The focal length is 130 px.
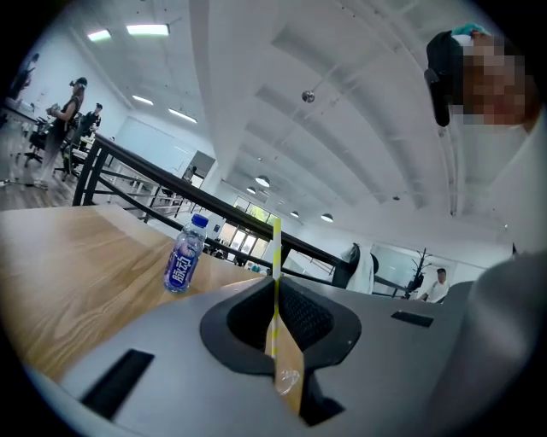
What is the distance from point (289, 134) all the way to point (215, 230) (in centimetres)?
532.3

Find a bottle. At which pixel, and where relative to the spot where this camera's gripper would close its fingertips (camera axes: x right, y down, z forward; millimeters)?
[184,254], offset (-213, 34, 144)

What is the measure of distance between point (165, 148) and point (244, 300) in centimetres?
572.1

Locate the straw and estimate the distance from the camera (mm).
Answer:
(275, 247), 104 mm

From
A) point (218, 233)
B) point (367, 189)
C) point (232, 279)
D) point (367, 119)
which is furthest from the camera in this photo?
point (218, 233)

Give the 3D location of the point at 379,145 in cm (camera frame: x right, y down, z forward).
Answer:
(236.4, -161.0, 221.5)

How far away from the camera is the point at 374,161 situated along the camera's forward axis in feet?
8.911

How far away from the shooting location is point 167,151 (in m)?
3.527

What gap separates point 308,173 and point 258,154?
1.913 meters

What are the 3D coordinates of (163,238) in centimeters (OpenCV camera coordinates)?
(-47.8, 9.5, 45.6)

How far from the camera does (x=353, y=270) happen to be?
70.2 centimetres

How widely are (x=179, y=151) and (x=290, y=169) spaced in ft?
13.475

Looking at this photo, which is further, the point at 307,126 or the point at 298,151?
the point at 298,151

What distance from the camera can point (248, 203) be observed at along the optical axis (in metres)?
6.471

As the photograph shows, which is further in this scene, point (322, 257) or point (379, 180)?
point (379, 180)

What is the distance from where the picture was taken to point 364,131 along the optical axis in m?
2.108

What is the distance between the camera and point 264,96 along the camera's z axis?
7.801 ft

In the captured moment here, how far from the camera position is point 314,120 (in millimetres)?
2536

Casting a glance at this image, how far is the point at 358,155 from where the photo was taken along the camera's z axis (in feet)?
9.405
